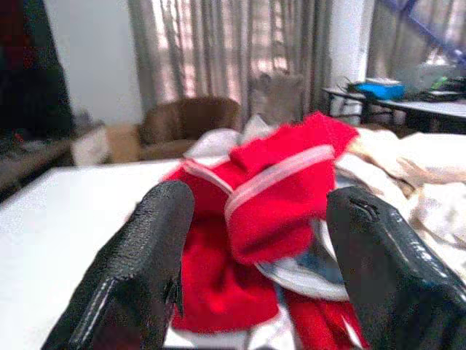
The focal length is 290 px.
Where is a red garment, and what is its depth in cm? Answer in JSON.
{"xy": [258, 200], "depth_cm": 23.3}
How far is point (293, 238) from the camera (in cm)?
24.3
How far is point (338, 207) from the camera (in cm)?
9.2
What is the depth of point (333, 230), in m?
0.096
